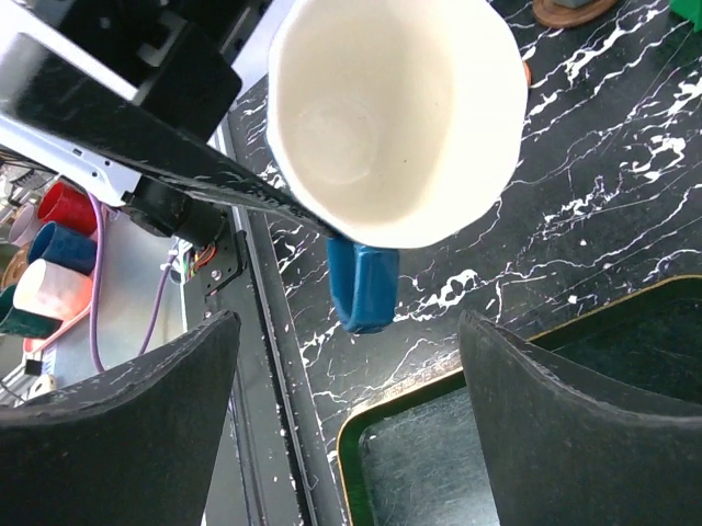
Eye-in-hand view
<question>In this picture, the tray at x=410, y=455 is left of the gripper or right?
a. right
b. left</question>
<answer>a.</answer>
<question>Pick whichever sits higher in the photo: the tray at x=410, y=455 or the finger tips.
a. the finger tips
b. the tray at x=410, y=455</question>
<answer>a.</answer>
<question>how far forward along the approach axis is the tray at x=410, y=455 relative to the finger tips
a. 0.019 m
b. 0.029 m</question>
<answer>b.</answer>
